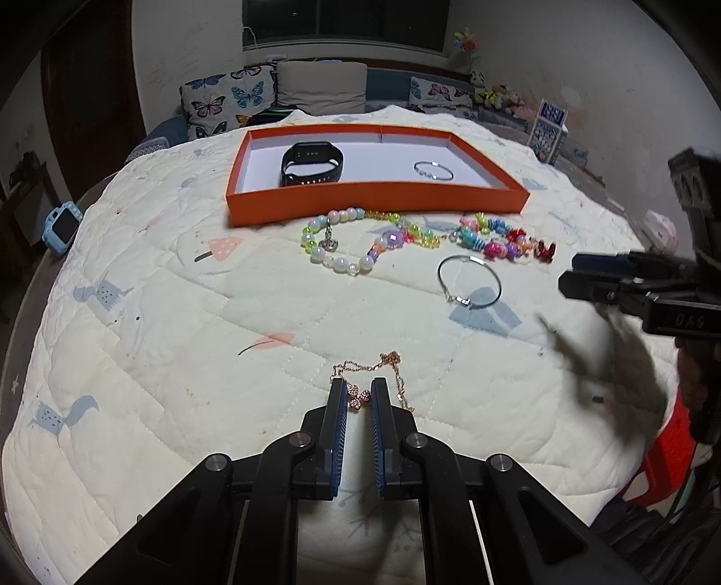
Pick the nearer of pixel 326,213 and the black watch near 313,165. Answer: pixel 326,213
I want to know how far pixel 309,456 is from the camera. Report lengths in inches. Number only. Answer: 2.7
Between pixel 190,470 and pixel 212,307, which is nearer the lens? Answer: pixel 190,470
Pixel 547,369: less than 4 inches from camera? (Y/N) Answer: N.
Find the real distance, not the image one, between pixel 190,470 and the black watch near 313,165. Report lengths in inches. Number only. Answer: 11.9
